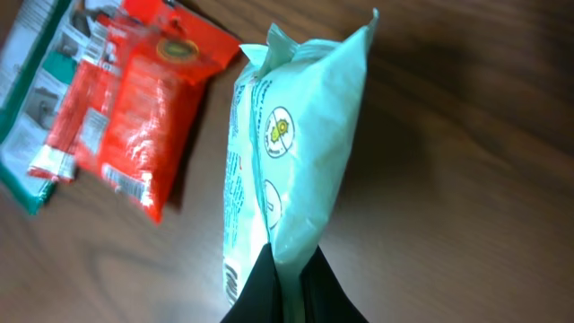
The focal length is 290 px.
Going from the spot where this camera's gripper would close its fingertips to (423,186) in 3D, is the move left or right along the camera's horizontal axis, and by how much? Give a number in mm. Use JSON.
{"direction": "right", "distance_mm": 90}

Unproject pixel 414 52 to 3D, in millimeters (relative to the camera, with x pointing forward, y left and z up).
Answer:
(190, -85, 71)

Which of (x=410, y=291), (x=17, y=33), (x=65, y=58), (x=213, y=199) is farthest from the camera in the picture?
(x=17, y=33)

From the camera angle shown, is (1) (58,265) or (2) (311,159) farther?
(1) (58,265)

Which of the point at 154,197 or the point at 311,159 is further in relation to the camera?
the point at 154,197

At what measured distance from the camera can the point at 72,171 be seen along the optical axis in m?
0.266

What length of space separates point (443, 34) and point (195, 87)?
17.2 centimetres

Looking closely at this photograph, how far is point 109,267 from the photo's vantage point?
26.0 centimetres

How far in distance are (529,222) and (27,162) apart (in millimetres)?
401

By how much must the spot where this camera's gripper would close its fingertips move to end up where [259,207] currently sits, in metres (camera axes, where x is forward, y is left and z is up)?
(0.005, 0.008, 0.019)

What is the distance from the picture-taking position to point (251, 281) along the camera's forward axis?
69 mm

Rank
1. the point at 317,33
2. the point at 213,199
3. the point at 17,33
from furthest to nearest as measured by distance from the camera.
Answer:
the point at 17,33 → the point at 213,199 → the point at 317,33

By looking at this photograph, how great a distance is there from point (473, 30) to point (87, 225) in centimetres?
34.5

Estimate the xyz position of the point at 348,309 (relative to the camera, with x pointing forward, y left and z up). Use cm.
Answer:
(5.7, -1.3, -2.9)

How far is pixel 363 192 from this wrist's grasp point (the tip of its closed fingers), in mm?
117

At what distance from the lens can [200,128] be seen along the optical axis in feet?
0.770

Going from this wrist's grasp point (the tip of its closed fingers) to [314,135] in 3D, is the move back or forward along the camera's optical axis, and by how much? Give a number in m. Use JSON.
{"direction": "back", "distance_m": 0.017}

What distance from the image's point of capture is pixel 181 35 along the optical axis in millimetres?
221

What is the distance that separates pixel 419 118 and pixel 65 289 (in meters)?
0.344

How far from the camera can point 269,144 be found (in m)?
0.086

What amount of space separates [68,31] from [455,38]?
0.308 m

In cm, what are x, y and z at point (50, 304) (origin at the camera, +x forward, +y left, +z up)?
(28.1, 22.7, -14.0)

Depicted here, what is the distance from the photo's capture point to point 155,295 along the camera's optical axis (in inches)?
9.65

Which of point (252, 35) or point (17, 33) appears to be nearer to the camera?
point (252, 35)

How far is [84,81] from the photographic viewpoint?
0.243 m

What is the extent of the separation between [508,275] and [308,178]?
17.1 centimetres

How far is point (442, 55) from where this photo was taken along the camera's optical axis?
185 mm
